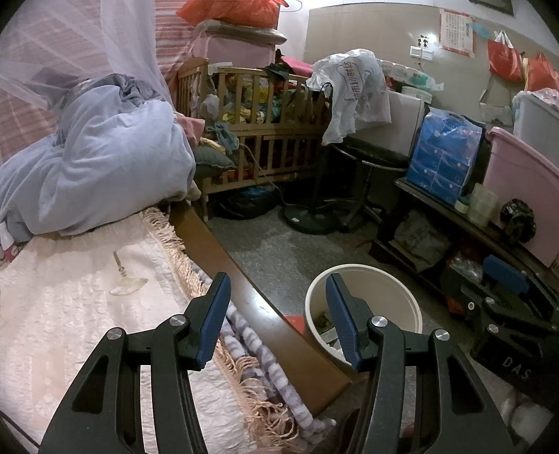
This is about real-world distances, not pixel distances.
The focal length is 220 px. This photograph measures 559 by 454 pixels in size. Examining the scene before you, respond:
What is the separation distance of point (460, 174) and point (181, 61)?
1.48 metres

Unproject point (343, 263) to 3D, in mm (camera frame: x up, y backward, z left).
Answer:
(-176, -1046, -311)

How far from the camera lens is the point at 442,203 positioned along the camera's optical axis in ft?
2.42

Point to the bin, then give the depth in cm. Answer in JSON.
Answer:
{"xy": [397, 284], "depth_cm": 47.6}

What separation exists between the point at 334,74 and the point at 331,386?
107.0 cm

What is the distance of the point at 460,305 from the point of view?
2.429ft

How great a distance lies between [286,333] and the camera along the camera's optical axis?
25.3 cm

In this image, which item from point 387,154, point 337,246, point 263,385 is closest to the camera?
point 263,385

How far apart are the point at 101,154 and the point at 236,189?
892 millimetres

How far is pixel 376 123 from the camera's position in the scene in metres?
0.98

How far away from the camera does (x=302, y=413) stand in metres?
0.16

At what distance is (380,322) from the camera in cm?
7.4

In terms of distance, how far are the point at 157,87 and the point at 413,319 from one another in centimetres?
85.0

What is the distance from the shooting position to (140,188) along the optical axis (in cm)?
32.9

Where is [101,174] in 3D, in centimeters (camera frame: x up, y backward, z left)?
(8.5, -27.2, 29.0)

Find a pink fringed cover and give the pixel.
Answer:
(81,289)

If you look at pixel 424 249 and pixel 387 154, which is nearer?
pixel 424 249

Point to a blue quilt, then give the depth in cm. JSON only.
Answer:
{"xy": [110, 162], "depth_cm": 28.0}

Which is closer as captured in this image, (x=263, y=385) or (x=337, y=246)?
(x=263, y=385)

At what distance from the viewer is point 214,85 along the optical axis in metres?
0.78
